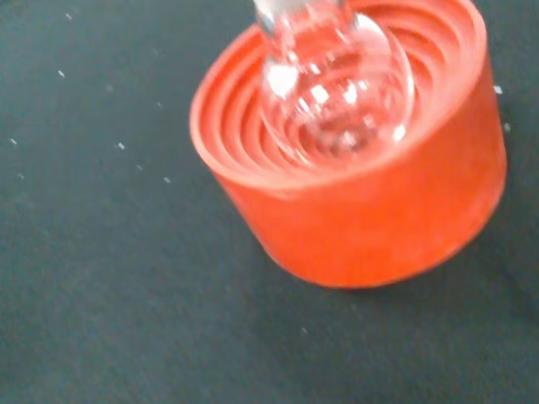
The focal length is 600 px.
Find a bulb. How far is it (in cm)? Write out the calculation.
Pixel: (335, 92)
Edge pixels: (310, 3), (354, 155)
Apparent span = sqrt((354 - 310)^2 + (155 - 3)^2) = 158 px
True span: about 4.6 cm
Depth = focal length * true span / apparent span = 600 * 4.6 / 158 = 17.5 cm
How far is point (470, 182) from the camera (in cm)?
17.2
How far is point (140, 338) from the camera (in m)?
0.21
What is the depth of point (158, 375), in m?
0.20
